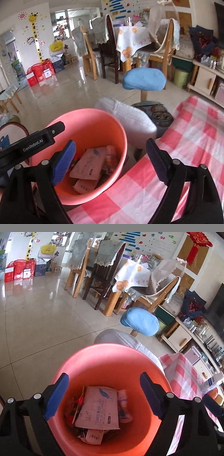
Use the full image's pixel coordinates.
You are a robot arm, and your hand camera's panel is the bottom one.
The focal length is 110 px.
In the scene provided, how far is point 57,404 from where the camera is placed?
0.07 metres

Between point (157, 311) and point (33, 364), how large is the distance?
1.59 metres

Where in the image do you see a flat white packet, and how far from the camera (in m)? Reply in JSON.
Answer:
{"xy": [98, 409], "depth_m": 0.208}

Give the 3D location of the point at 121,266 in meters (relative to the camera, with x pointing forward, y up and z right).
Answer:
(0.886, 0.814, 0.117)

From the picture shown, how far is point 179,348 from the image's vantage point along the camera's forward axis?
1.26 meters

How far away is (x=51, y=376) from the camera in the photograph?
1.877ft

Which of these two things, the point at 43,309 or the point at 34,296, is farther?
the point at 34,296

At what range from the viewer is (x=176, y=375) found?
0.32m

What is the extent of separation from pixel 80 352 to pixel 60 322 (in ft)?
3.08

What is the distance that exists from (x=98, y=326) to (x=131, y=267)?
74.7 centimetres

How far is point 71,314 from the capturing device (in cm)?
109.6

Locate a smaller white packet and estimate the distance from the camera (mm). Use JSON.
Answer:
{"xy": [93, 436], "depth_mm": 169}

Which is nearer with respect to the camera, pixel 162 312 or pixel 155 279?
pixel 155 279

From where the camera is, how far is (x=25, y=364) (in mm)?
528

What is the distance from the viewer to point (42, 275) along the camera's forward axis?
1.77 meters

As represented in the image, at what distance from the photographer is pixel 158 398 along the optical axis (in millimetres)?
69

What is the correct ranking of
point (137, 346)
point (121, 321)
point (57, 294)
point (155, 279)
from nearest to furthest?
point (137, 346) → point (121, 321) → point (155, 279) → point (57, 294)

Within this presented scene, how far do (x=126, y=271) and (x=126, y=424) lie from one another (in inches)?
47.70

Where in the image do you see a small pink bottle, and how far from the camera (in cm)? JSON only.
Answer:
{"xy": [124, 406], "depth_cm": 23.4}

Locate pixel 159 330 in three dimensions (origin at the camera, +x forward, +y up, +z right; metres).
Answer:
(1.449, 0.193, 0.711)

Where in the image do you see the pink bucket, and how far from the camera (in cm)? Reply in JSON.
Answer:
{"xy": [109, 363], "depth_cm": 21.4}
